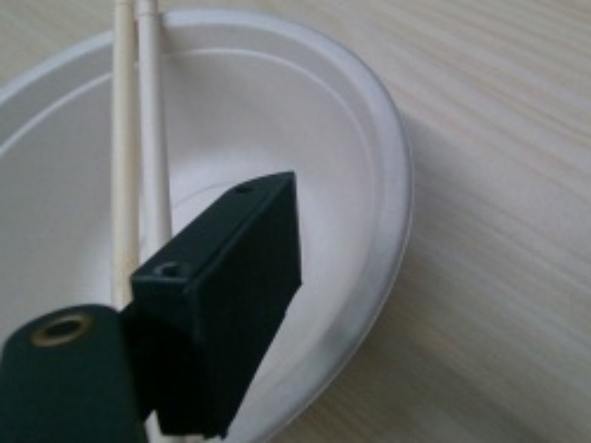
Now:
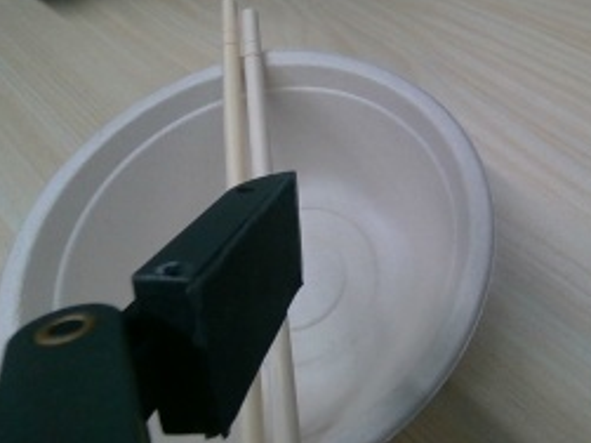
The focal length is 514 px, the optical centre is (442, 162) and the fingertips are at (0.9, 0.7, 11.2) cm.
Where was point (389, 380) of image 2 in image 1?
[315, 329]
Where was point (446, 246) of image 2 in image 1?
[364, 205]
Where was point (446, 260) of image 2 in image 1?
[363, 219]
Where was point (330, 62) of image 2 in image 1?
[240, 19]
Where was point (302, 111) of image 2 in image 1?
[210, 75]
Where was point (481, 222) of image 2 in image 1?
[396, 178]
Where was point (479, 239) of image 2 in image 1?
[394, 194]
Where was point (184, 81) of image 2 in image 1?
[73, 49]
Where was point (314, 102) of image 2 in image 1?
[223, 65]
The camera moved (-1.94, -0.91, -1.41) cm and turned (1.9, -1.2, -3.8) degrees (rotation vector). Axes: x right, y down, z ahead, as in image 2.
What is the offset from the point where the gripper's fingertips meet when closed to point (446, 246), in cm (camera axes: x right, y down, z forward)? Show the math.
Same point in image 1: (364, 205)
Lens distortion: small
Corrected for the turn = (364, 205) rotated by (-1.9, 1.2, 3.8) degrees = (372, 217)
Shift in x = 372 - 446 = -74 px
Pixels from centre = 372 - 442 = -70 px
Depth = (focal length · move right - pixels from centre · move ahead) / shift = (514 · (-1.94) - (-70) · (-1.41)) / (-74) = (-997.16 - 98.7) / (-74) = -1095.86 / (-74) = 14.8 cm
Right of the camera = (x - centre x) · depth / focal length = (446 - 442) · 14.8 / 514 = 0.1 cm
Down from the camera = (y - centre y) · depth / focal length = (246 - 162) · 14.8 / 514 = 2.4 cm
From the fingertips = (right, down, depth) - fingertips = (0.1, 2.4, 14.8) - (0.9, 0.7, 11.2) = (-0.8, 1.7, 3.6) cm
Between the fingers? no
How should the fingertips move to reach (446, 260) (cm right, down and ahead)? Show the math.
Same point in image 1: (363, 219)
Lens distortion: small
Corrected for the turn = (363, 219) rotated by (-1.9, 1.2, 3.8) degrees = (370, 231)
Shift in x = 370 - 446 = -76 px
Pixels from centre = 370 - 442 = -72 px
Depth = (focal length · move right - pixels from centre · move ahead) / shift = (514 · (-1.94) - (-72) · (-1.41)) / (-76) = (-997.16 - 101.52) / (-76) = -1098.68 / (-76) = 14.5 cm
Right of the camera = (x - centre x) · depth / focal length = (446 - 442) · 14.5 / 514 = 0.1 cm
Down from the camera = (y - centre y) · depth / focal length = (260 - 162) · 14.5 / 514 = 2.8 cm
From the fingertips = (right, down, depth) - fingertips = (0.1, 2.8, 14.5) - (0.9, 0.7, 11.2) = (-0.8, 2.1, 3.3) cm
Between the fingers? no
